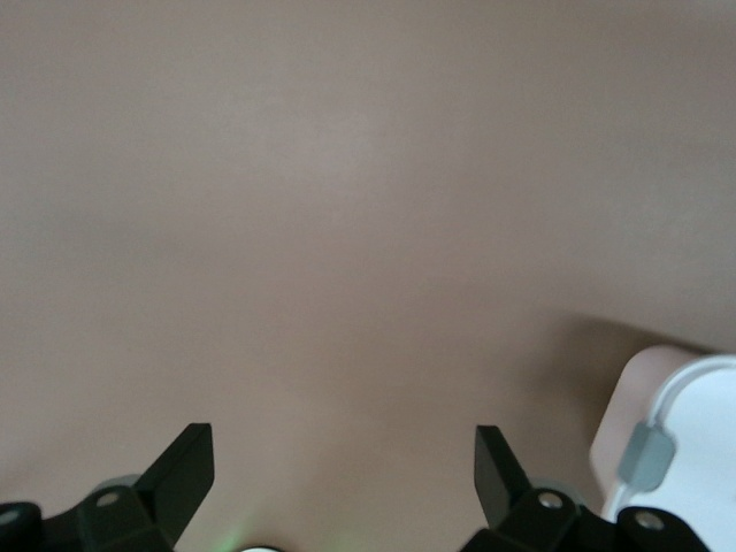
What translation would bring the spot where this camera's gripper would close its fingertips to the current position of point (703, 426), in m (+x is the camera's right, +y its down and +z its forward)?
(0.319, 0.073, 0.246)

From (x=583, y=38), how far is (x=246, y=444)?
68.7 cm

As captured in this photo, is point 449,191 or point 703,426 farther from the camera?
point 449,191

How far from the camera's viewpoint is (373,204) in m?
0.575

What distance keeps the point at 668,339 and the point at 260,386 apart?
0.536 meters

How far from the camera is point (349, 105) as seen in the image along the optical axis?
22.17 inches

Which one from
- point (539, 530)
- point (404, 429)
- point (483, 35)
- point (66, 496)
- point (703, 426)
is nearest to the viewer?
point (539, 530)

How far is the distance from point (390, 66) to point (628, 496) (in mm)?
536

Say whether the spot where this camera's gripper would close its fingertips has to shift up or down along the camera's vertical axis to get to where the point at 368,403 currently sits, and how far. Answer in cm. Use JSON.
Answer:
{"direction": "down", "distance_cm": 10.5}

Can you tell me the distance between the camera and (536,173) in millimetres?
540

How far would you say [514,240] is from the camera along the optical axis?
554mm

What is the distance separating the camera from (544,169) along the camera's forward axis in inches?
21.19

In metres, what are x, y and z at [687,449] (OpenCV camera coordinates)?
(0.296, 0.158, 0.414)

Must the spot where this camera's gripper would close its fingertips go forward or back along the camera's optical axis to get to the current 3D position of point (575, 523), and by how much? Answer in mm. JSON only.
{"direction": "back", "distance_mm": 66}

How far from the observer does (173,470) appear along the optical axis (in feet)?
0.401

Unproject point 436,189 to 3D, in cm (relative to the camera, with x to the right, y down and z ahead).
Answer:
(8.1, -11.5, 56.1)

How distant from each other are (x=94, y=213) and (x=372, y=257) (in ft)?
1.338

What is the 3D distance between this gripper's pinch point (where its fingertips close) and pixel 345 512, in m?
0.548

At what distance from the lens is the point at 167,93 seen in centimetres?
59.7

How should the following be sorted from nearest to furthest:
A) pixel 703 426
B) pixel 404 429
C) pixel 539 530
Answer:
pixel 539 530 < pixel 703 426 < pixel 404 429

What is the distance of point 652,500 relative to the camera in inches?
16.65

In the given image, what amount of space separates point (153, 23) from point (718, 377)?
767 mm

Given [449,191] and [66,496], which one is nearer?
[449,191]

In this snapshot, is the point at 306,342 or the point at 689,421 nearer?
the point at 689,421

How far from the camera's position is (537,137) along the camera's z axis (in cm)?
53.5

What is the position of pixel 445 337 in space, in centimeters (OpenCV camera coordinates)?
(9.7, 7.4, 58.4)

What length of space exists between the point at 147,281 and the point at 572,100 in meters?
0.610
